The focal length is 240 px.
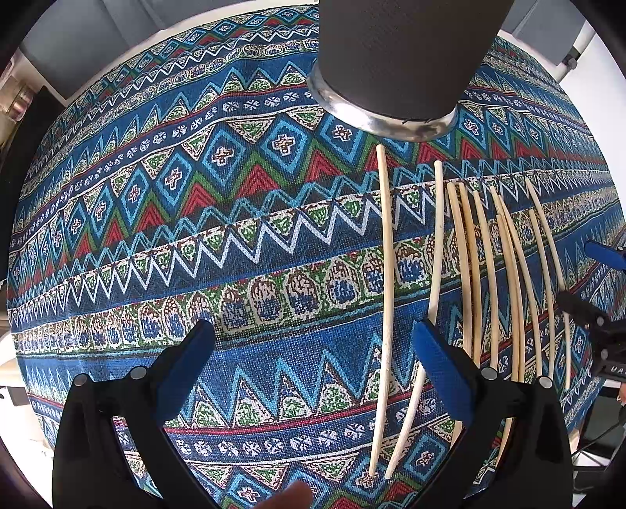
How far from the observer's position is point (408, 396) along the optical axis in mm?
105

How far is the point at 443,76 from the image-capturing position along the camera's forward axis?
88 mm

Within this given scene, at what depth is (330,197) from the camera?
0.124 metres

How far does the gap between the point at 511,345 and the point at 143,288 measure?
23.1 cm

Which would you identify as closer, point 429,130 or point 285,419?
point 285,419

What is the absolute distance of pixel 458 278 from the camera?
0.383ft

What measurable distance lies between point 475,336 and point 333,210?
108 mm

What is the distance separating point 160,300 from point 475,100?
0.288 m

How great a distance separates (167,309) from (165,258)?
0.029 meters

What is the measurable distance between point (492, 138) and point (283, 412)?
0.239 m

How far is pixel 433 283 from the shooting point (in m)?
0.115

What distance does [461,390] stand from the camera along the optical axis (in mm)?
61

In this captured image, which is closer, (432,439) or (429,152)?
(432,439)

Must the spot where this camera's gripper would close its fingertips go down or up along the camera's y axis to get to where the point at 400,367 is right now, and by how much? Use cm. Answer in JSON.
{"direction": "down", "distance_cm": 2.3}

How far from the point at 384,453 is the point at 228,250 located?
14.4 cm

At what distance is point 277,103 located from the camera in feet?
0.463

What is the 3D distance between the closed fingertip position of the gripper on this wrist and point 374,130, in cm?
11.9

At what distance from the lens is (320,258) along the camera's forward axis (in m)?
0.119

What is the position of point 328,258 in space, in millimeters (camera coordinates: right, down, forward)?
(8, 2, 119)

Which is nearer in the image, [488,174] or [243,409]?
[243,409]

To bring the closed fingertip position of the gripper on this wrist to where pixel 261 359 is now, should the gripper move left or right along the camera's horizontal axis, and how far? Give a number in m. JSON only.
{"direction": "left", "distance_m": 0.025}

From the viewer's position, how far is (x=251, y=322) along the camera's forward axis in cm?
11.3

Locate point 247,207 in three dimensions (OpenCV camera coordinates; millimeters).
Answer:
(-35, -26, 125)

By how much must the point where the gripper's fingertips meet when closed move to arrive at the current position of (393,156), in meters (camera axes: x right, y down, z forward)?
(0.049, -0.094, 0.001)

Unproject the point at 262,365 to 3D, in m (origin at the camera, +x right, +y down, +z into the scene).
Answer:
(-0.025, 0.055, 0.109)
